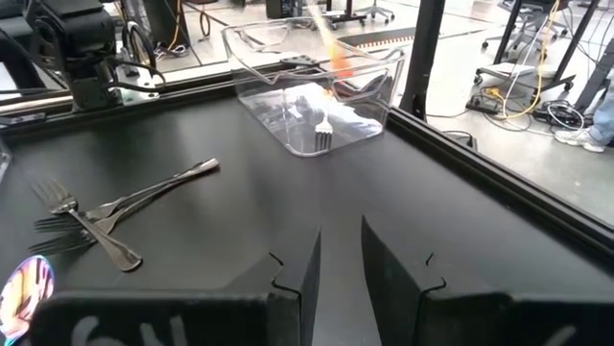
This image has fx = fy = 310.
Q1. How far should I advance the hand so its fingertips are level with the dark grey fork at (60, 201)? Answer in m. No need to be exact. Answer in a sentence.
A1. In the pointing direction, the distance still to close between the jaws and the dark grey fork at (60, 201) is 0.19 m.

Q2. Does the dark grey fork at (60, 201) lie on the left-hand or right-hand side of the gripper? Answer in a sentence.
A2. In the photo, the dark grey fork at (60, 201) is found to the left of the gripper.

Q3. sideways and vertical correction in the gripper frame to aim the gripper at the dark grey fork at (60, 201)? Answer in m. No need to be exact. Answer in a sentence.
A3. The alignment correction needed for the dark grey fork at (60, 201) in gripper coordinates is 0.27 m to the left and 0.08 m down.

